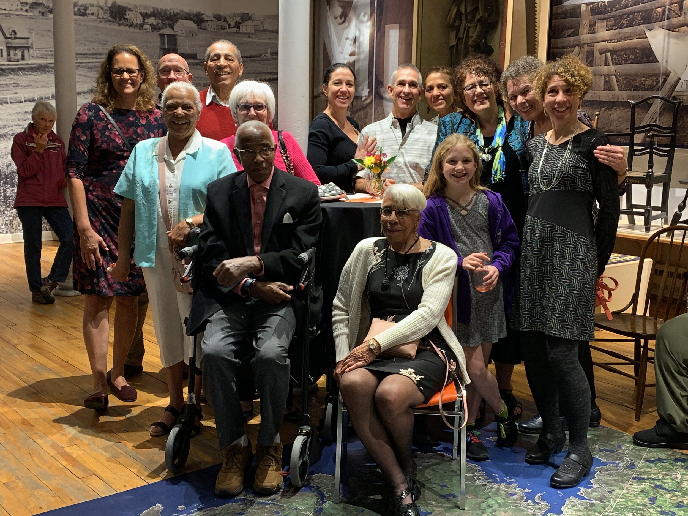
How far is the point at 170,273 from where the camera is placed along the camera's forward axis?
3.35 metres

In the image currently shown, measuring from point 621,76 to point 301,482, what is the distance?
5.12m

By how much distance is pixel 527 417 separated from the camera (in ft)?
12.7

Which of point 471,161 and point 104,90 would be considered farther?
point 104,90

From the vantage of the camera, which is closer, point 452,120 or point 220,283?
point 220,283

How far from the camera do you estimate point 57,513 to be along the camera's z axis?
9.20 ft

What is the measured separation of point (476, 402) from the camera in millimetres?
3322

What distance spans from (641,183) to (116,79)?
4.44m

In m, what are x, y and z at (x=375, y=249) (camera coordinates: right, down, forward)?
(0.13, -0.04, 3.07)

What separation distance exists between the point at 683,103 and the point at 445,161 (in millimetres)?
3932

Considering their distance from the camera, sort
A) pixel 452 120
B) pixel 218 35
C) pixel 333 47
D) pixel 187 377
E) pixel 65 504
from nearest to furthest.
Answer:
pixel 65 504 < pixel 452 120 < pixel 187 377 < pixel 333 47 < pixel 218 35

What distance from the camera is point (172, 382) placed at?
11.3 ft

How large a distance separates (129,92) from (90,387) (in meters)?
1.73

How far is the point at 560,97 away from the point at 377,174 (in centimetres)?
105

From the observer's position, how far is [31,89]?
9102 millimetres

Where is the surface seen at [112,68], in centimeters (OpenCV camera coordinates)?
(-120, -99, 372)

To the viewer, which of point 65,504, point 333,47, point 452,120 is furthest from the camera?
point 333,47

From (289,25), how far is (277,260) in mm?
1627

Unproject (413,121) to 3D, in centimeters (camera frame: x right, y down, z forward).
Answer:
(39, -77, 403)

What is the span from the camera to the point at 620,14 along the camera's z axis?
644cm

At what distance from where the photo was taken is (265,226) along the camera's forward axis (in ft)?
10.1

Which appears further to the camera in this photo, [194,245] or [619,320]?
[619,320]

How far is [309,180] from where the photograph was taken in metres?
3.44
